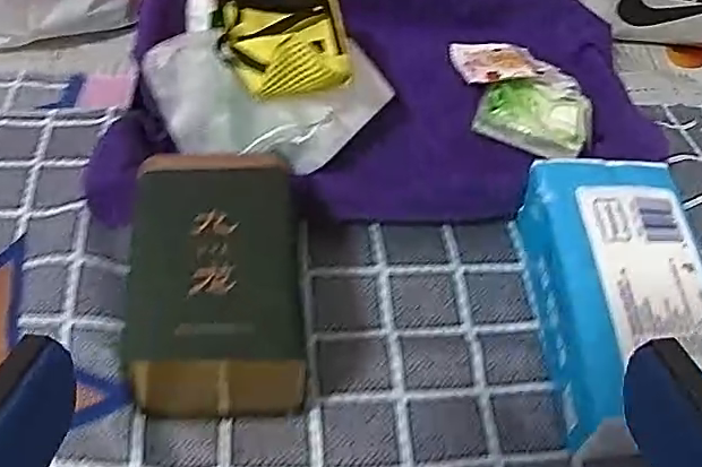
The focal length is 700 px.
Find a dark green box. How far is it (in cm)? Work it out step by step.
Location: (215, 282)
Edge pixels: (126, 287), (302, 287)
Apparent span = 302 − 126 = 176 px
Actual span ≈ 7.8 cm
Distance = focal length × actual span ÷ apparent span = 700 × 7.8 ÷ 176 = 31.0 cm
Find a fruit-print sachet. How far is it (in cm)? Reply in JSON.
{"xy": [493, 61], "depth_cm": 48.0}
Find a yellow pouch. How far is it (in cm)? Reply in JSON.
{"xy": [283, 44], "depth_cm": 38.9}
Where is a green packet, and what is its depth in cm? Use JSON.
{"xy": [532, 112], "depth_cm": 45.1}
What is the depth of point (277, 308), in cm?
29.1
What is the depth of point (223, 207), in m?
0.328
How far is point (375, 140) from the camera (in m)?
0.453
